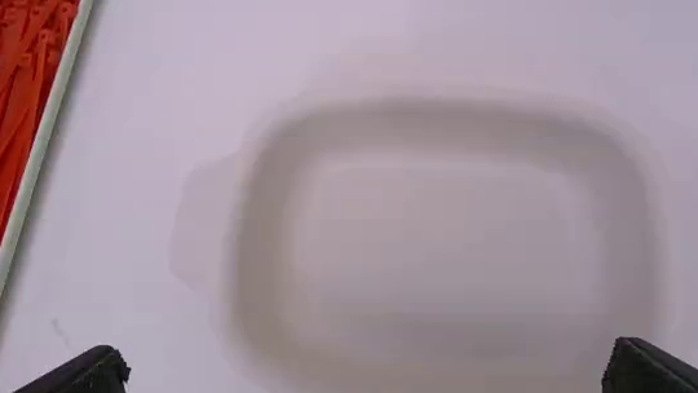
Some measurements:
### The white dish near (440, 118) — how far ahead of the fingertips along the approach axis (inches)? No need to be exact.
approximately 7 in

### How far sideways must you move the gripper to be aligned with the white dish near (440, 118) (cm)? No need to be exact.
4 cm right

